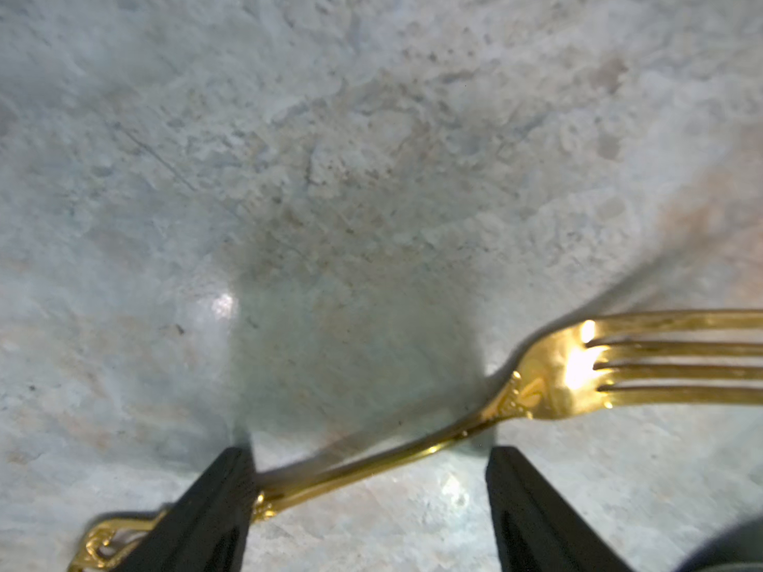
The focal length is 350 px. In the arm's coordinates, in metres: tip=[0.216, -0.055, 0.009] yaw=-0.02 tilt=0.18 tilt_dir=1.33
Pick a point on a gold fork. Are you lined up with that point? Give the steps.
Gold fork: at (589, 368)
Going straight down, the gripper lands at: (370, 455)
Error right in the image ~ 0.058 m
Error up in the image ~ 0.025 m
Image right, in the arm's axes = (cos(yaw), sin(yaw)) = (cos(-0.02), sin(-0.02)) = (1.000, -0.020)
Image up, in the arm's axes = (-sin(yaw), cos(yaw)) = (0.020, 1.000)
Move = error right * image right + error up * image up = 0.058 * (1.000, -0.020) + 0.025 * (0.020, 1.000) = (0.059, 0.024) m
Goal = tip + move = (0.216, -0.055) + (0.059, 0.024) = (0.275, -0.031) m
Length of the move = sqrt(0.059**2 + 0.024**2) = 0.064 m
Lined up (within 0.02 m)? 0.064 >= 0.02, so no
